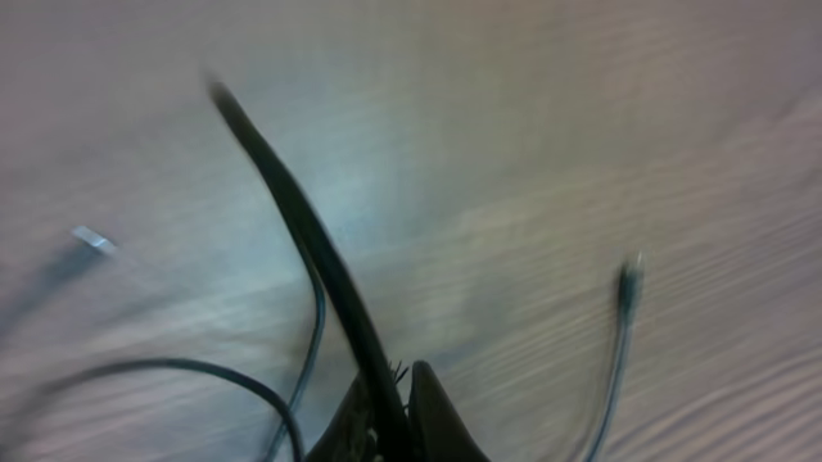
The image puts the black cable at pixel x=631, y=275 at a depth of 277 mm.
